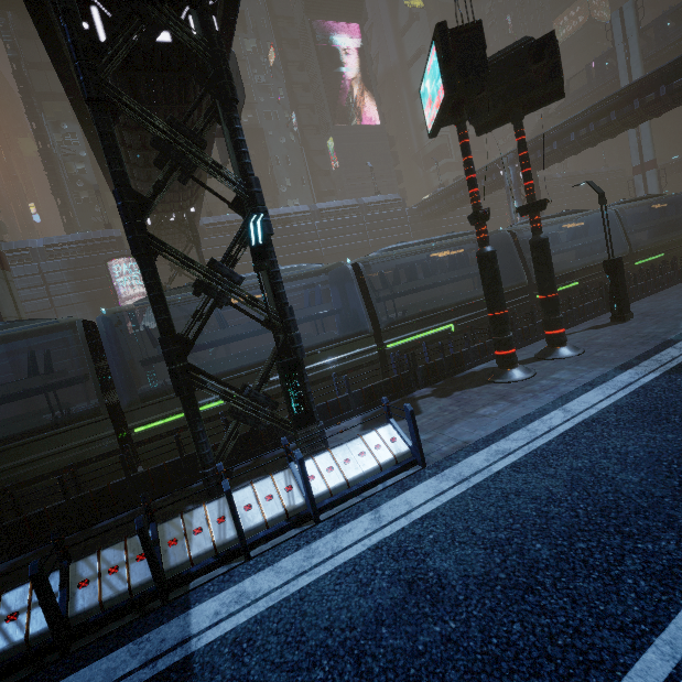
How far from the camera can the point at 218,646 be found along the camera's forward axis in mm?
4151

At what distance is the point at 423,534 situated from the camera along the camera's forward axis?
16.8 ft

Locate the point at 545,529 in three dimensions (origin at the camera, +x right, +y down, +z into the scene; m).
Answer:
(2.70, 2.49, 4.68)

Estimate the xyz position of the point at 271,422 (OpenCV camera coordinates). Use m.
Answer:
(-1.64, 1.93, 8.33)

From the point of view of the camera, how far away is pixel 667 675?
114 inches

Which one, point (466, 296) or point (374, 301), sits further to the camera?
point (466, 296)

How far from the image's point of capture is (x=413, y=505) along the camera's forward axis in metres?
5.85

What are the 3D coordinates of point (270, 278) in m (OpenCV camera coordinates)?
(-1.61, -1.44, 8.04)

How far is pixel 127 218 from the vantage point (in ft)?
22.6

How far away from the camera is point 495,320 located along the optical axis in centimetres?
1055

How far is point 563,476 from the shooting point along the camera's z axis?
5641mm

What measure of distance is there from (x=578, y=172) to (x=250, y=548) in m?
72.0

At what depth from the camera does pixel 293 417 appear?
26.8ft

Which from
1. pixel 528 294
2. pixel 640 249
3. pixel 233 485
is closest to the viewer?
pixel 233 485

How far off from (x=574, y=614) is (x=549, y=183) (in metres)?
63.8

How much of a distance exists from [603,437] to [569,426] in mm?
694

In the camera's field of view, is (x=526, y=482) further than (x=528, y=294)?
No

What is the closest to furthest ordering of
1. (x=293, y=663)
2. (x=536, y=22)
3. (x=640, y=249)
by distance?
(x=293, y=663) < (x=640, y=249) < (x=536, y=22)

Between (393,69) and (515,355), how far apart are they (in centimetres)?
8633

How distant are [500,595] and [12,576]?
8.60 meters

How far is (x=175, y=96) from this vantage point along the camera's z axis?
32.2ft

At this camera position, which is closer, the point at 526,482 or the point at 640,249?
the point at 526,482

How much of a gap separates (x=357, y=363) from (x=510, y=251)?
9.41 metres
